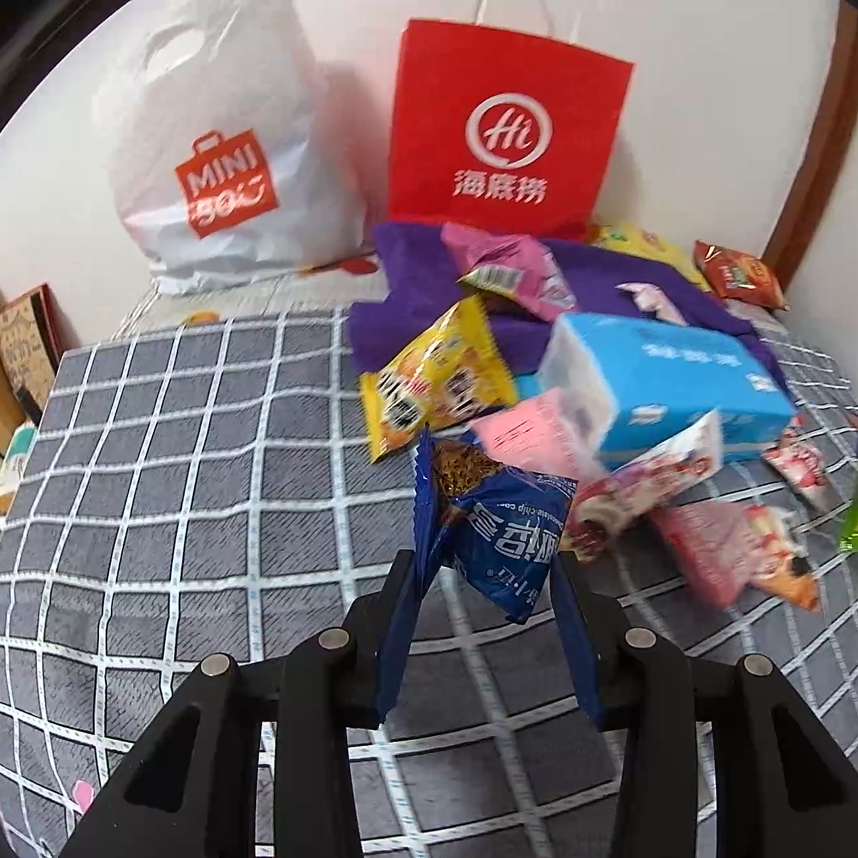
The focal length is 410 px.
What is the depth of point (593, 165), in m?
0.341
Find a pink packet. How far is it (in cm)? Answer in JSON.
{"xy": [532, 436], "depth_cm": 20.0}
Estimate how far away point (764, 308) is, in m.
0.556
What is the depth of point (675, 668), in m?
0.063
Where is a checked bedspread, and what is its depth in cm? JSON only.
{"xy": [183, 476], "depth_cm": 17.6}
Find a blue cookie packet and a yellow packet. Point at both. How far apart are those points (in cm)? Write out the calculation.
Blue cookie packet: pixel (499, 528), depth ≈ 11.5 cm
Yellow packet: pixel (440, 377), depth ≈ 19.8 cm
Difference in the image plane ≈ 6.6 cm
Depth difference = 19.8 - 11.5 = 8.3 cm
Straight-line distance = √(difference in the image plane² + depth difference²) = √(6.6² + 8.3²) = 10.6 cm
